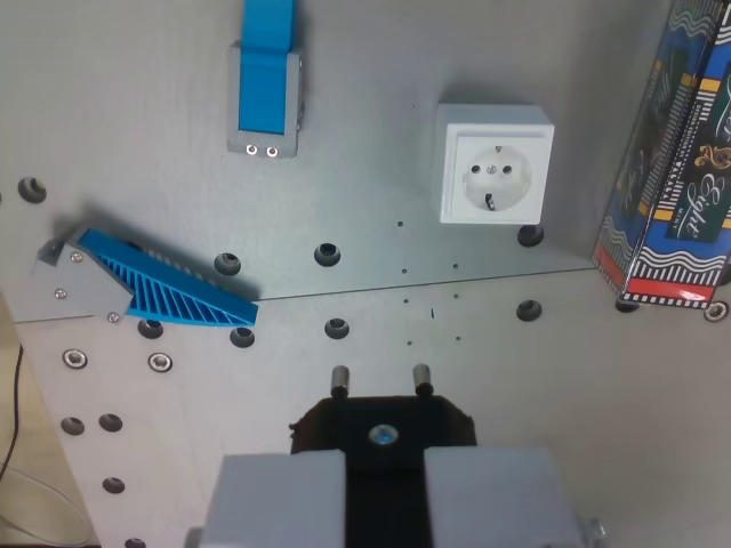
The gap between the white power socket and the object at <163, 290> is 0.145 m.
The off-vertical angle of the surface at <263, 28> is 80°.
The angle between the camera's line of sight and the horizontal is 63°.
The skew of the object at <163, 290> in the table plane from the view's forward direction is 59°.
